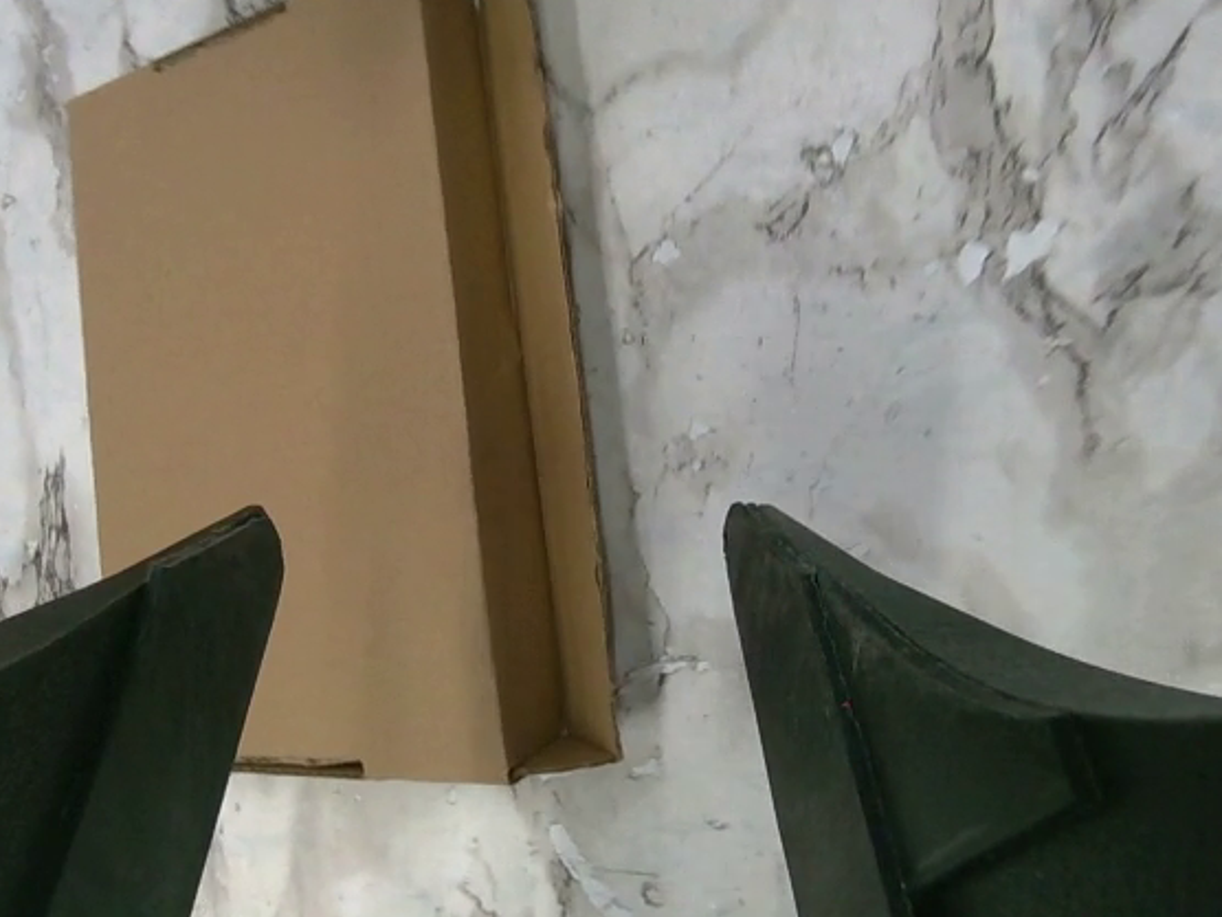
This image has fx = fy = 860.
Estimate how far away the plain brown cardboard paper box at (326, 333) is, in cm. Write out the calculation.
Physical span ~ 19.7 cm
Endpoints: (289, 1), (376, 777)
Span in the image = sqrt((376 - 289)**2 + (777 - 1)**2) = 781 px
Distance = focal length * physical span / span in the image = 860 * 19.7 / 781 = 21.7 cm
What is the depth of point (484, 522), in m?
0.20
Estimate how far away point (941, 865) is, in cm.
7.3
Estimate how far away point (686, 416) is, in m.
0.21
